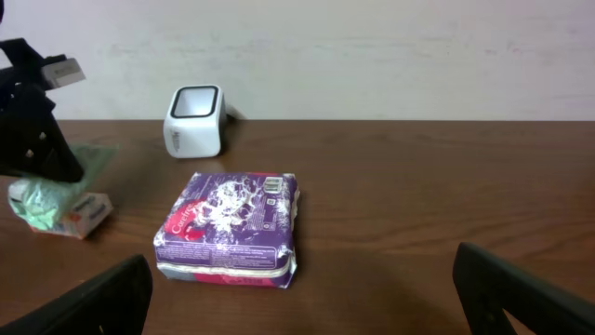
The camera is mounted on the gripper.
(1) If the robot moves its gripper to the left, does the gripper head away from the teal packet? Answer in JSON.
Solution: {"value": false}
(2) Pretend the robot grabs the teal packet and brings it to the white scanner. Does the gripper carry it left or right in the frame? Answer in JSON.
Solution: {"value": "right"}
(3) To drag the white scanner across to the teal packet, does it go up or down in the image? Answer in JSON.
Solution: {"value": "down"}
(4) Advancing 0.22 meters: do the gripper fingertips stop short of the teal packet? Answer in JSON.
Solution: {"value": false}
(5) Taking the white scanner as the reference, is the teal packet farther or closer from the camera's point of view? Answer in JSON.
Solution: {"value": "closer"}
